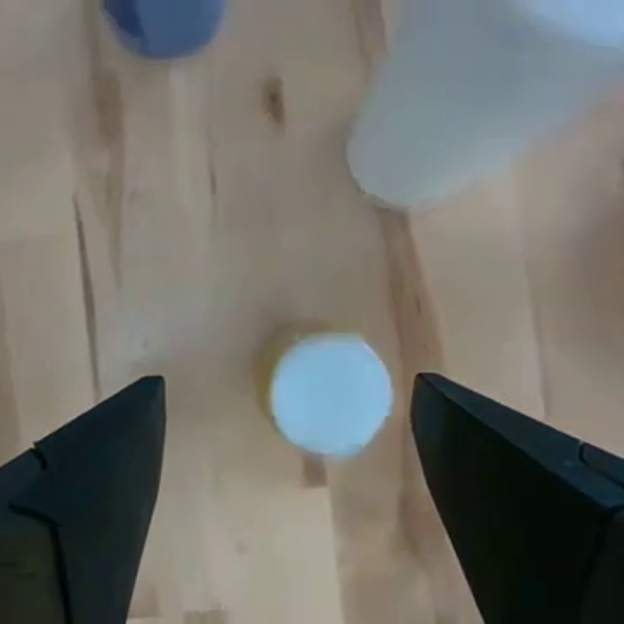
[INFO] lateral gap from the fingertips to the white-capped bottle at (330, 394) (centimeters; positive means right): 0.7
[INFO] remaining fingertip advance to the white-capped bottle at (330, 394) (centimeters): 1.4
